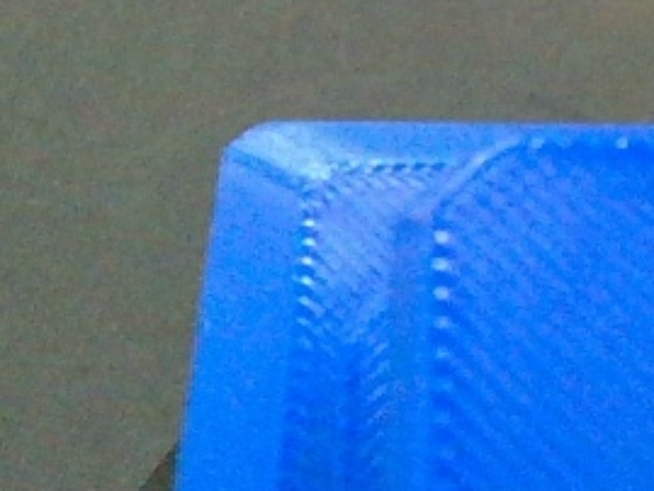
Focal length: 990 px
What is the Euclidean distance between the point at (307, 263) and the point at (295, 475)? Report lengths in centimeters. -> About 1.6 centimeters
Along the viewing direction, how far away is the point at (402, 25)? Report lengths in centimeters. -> About 42.3 centimeters
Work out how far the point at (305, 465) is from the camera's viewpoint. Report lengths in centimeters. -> About 6.9 centimeters
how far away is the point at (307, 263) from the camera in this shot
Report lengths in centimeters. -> About 7.5 centimeters
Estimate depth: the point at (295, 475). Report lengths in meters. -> About 0.069 meters
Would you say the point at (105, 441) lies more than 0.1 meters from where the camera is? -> Yes
